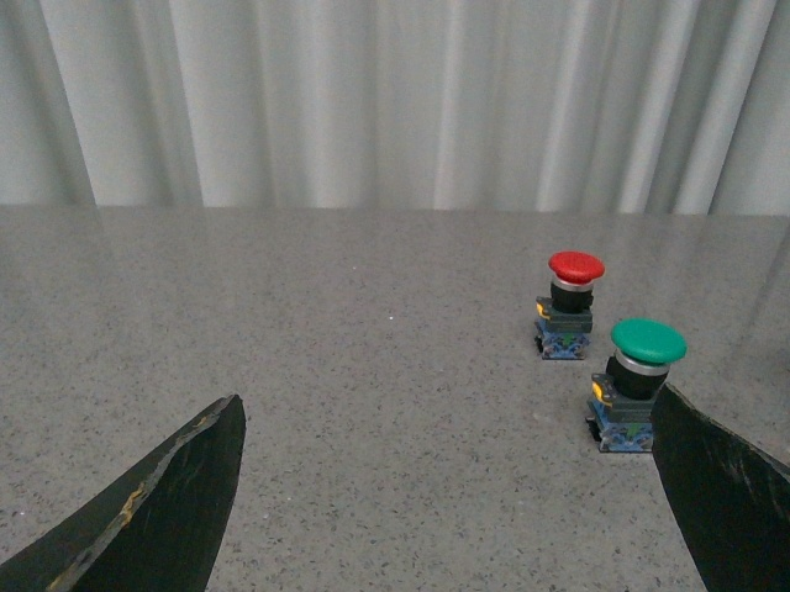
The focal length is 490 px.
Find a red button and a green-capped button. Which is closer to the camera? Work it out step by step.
Red button: at (580, 268), depth ≈ 34.2 cm
Green-capped button: at (646, 339), depth ≈ 26.6 cm
Compare the depths: 26.6 < 34.2
Closer: green-capped button
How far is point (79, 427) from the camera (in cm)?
30.8
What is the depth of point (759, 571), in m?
0.073
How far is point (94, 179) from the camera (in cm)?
66.1
